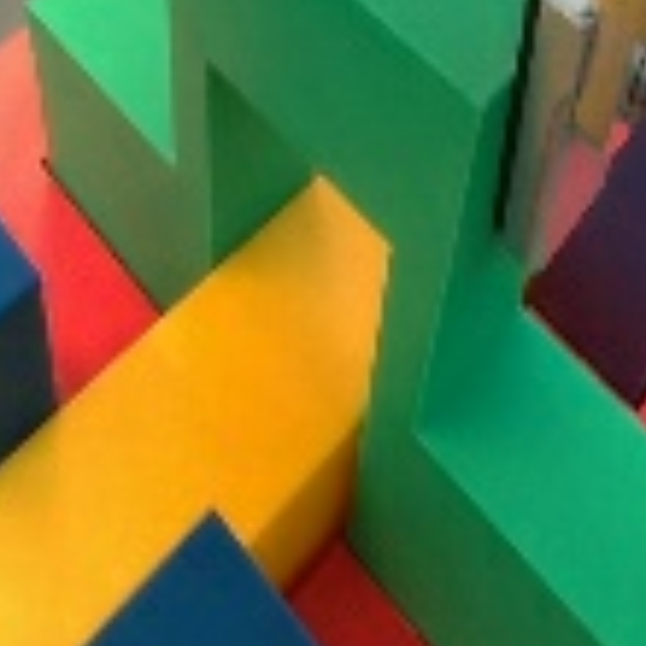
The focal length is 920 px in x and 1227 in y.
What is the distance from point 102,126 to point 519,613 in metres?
0.108

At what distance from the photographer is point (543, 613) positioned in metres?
0.144

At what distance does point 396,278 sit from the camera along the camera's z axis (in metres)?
0.135

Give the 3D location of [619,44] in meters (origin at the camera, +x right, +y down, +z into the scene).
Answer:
(0.033, -0.023, 0.100)

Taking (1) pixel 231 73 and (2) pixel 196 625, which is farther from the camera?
(1) pixel 231 73

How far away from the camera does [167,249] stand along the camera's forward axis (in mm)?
190

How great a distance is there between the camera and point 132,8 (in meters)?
0.192

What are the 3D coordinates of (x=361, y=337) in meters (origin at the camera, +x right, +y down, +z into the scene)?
(0.007, 0.002, 0.178)

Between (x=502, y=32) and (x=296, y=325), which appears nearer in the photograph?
(x=502, y=32)

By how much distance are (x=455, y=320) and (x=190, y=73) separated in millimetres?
55

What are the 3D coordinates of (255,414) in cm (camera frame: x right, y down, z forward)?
(-1.2, 1.2, 16.8)

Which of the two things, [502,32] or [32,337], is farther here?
[32,337]

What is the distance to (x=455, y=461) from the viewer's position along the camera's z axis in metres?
0.147

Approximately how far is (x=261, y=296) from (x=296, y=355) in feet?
0.040

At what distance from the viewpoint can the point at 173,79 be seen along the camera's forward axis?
6.25 inches

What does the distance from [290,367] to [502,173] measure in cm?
6.4

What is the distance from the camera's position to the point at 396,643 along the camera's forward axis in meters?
0.181

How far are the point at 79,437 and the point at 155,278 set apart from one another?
47mm

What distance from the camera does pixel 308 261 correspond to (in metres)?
0.185

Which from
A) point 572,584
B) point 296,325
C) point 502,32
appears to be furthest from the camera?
point 296,325

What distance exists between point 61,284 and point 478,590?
0.355ft

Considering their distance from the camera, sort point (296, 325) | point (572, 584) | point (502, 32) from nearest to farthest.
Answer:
point (502, 32)
point (572, 584)
point (296, 325)

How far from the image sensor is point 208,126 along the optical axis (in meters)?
0.158
